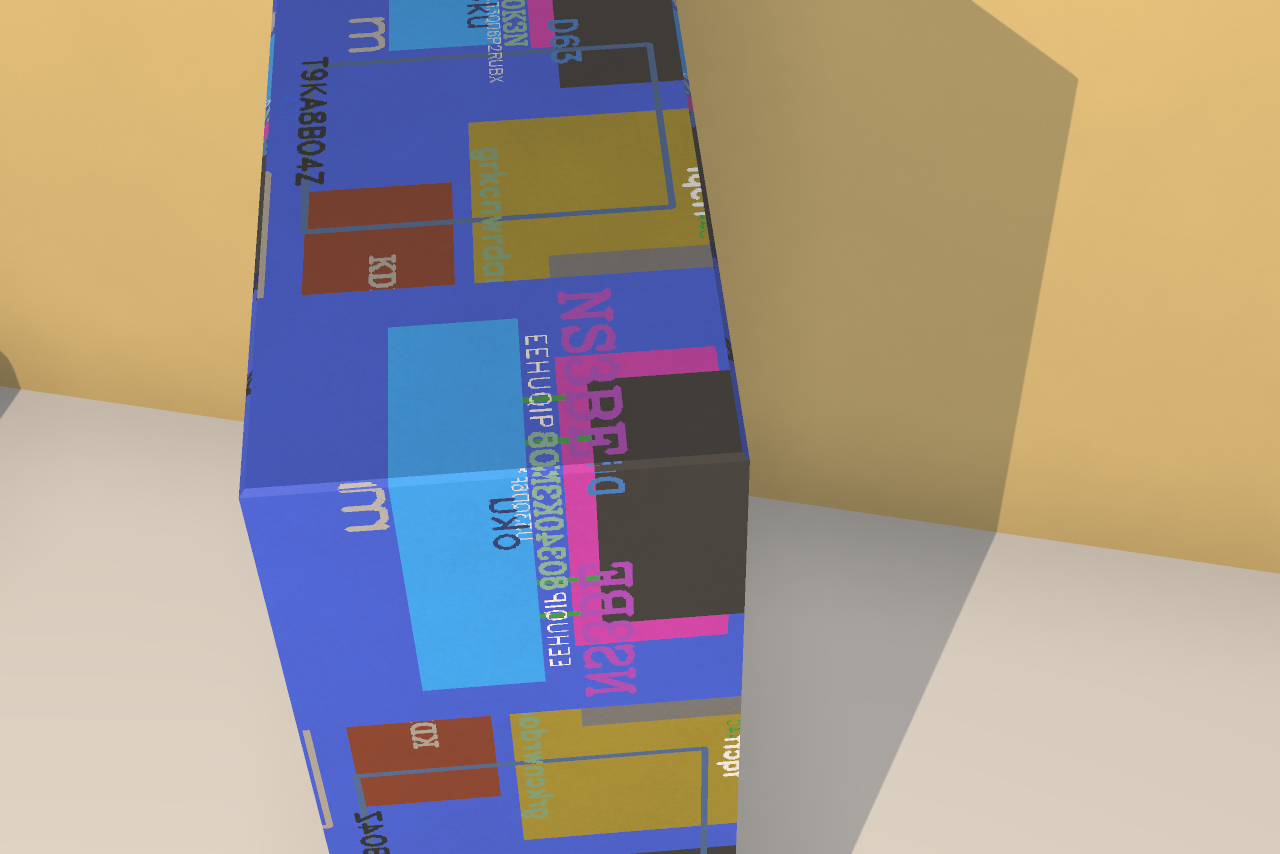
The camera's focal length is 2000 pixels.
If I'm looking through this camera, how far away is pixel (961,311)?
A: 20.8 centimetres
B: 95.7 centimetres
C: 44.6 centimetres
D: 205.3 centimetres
C
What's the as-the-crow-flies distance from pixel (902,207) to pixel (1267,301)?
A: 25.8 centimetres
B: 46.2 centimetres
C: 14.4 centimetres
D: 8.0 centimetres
D
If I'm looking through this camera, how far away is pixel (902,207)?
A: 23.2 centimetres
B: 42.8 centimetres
B
